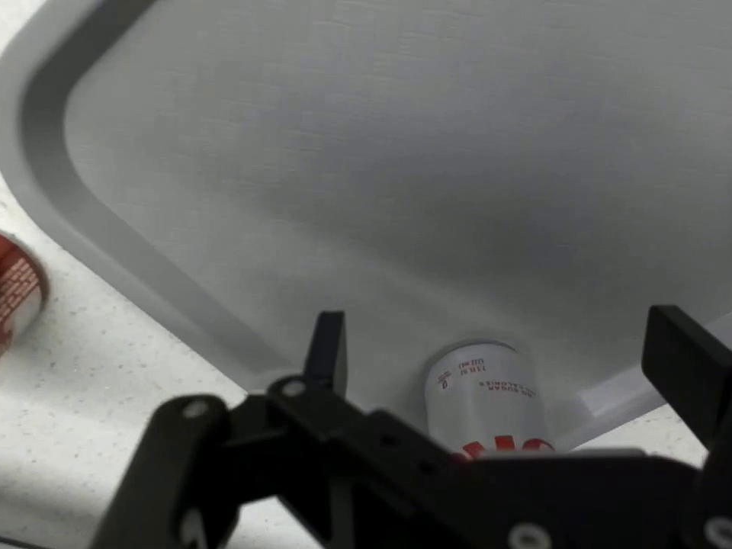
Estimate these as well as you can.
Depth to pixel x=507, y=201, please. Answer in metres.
About 0.236 metres.
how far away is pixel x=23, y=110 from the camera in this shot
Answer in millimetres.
About 208 millimetres.
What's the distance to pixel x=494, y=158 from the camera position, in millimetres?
About 226 millimetres.
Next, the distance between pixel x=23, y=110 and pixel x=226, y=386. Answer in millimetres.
About 159 millimetres.
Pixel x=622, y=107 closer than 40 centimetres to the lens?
Yes.
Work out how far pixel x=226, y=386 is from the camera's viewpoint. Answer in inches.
About 11.8 inches.
